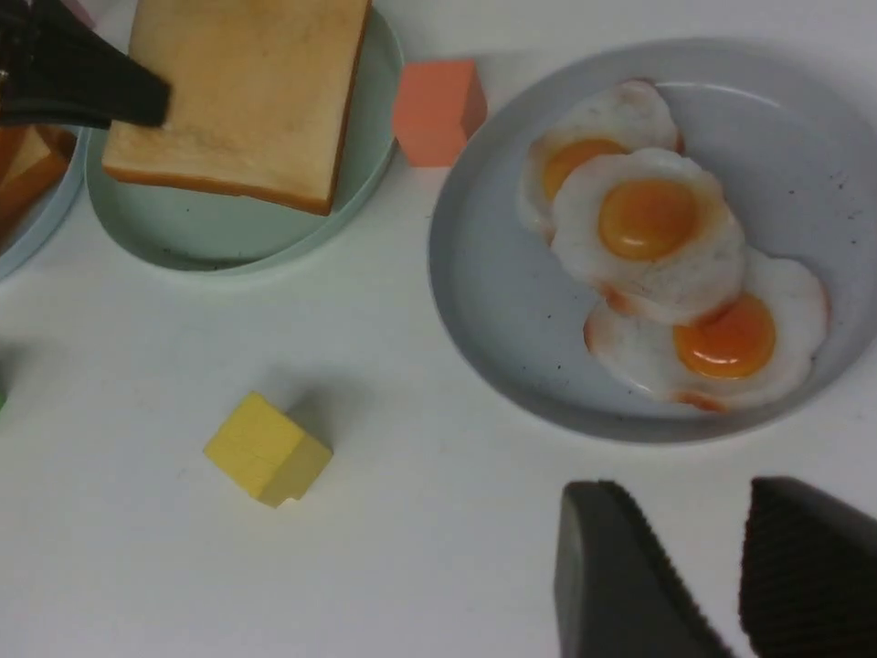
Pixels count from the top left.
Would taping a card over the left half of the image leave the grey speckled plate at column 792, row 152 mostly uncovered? yes
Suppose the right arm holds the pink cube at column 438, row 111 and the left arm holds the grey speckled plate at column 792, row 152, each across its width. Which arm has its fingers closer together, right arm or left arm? right arm
